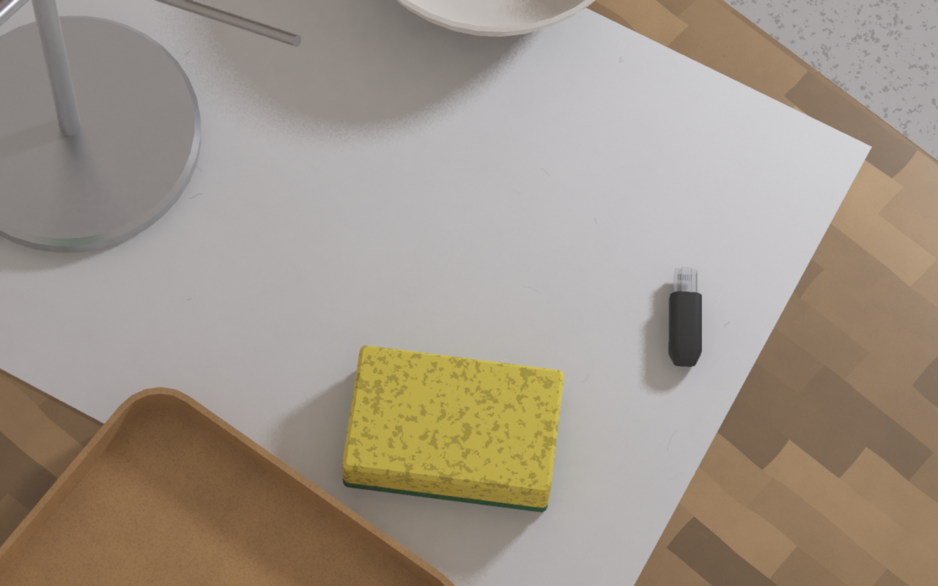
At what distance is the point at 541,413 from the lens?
54.30 inches

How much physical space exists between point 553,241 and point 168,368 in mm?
213

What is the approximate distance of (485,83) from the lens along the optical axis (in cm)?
148.7

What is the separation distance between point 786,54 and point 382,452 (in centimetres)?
33.1

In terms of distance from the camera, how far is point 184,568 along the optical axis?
4.482 feet

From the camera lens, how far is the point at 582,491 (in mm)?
1393

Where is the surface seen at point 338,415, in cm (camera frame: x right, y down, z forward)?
(-6.7, 6.3, 140.5)

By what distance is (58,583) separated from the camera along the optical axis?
1361 mm

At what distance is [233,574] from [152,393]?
0.329 feet

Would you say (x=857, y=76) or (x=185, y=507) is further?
(x=857, y=76)

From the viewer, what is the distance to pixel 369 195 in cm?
145.7

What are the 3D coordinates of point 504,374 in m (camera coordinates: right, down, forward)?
(0.018, 0.041, 1.387)

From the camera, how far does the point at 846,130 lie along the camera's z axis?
4.869ft

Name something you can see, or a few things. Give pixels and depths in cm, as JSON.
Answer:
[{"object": "sponge", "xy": [453, 428], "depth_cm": 137.4}]

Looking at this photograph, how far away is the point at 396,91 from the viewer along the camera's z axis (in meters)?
1.483

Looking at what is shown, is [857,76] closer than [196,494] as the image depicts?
No

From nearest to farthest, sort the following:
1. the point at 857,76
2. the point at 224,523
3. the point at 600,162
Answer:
the point at 224,523, the point at 600,162, the point at 857,76

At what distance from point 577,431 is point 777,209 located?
6.63 inches
